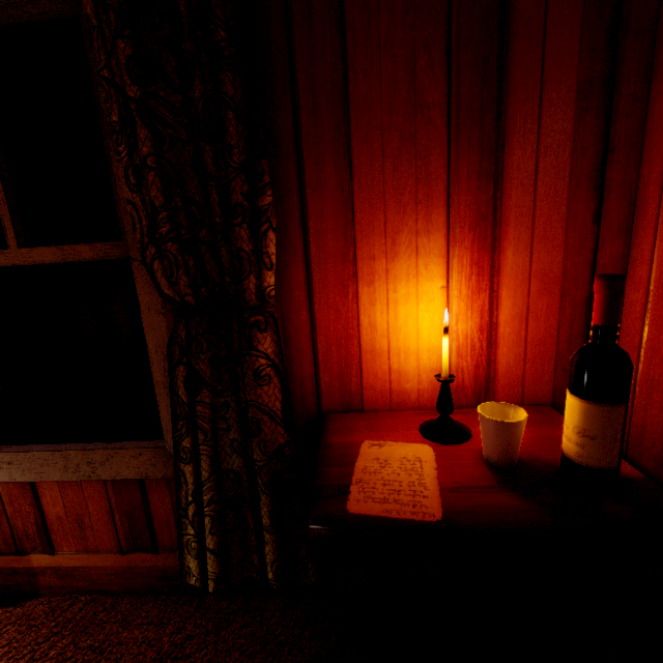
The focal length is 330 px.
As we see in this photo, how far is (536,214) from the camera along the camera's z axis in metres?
1.03

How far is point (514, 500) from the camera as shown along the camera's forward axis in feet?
2.38

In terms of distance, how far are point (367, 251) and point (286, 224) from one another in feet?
0.91

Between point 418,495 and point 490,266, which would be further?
point 490,266

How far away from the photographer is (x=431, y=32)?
944mm

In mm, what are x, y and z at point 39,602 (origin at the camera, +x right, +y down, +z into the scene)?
(-1259, 1170, 1432)

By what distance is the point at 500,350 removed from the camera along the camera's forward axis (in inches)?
44.6

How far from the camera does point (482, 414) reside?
835 millimetres

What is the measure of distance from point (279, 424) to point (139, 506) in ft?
2.57

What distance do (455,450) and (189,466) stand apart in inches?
33.4

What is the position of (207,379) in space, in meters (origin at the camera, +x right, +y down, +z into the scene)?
(-0.38, 0.15, 1.03)

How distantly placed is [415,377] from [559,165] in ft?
2.59

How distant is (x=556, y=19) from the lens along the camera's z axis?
0.92 metres

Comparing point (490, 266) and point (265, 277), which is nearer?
point (265, 277)

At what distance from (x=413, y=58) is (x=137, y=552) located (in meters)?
2.06

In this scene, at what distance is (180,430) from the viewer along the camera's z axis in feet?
3.57

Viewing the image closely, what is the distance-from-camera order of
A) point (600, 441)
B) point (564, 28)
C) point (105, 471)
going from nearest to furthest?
point (600, 441) → point (564, 28) → point (105, 471)

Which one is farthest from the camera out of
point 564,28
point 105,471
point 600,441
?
point 105,471

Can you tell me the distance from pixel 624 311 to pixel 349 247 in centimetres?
92

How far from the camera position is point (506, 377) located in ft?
3.78

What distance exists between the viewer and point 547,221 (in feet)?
3.40

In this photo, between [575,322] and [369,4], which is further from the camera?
[575,322]

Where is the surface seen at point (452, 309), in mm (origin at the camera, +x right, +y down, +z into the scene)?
(404, -75, 1109)
